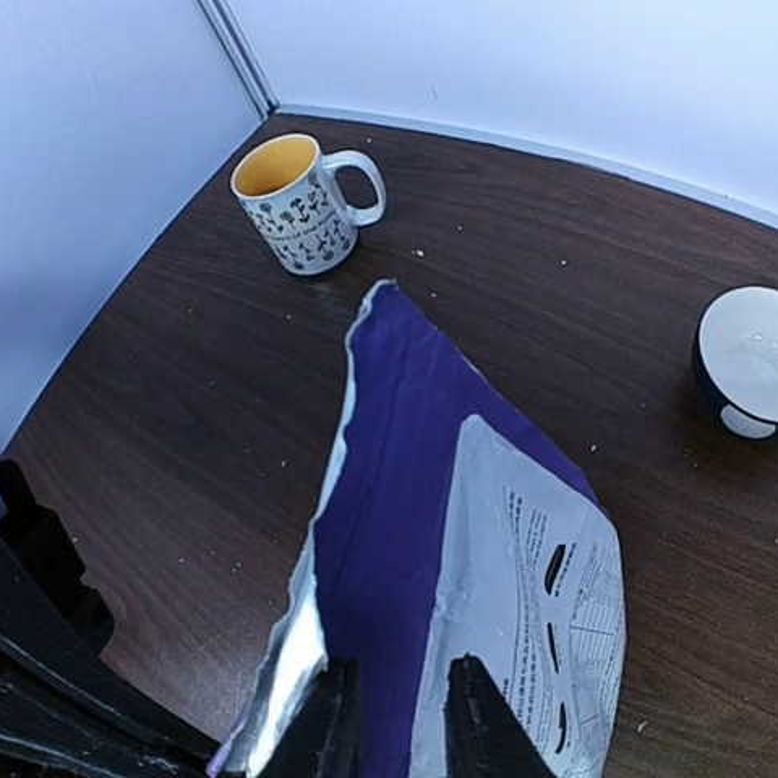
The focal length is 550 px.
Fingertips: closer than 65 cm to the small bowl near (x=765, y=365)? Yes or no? yes
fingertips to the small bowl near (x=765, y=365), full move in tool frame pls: right by 28.5 cm, down by 4.3 cm, forward by 27.4 cm
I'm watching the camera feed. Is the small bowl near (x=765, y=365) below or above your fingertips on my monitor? above
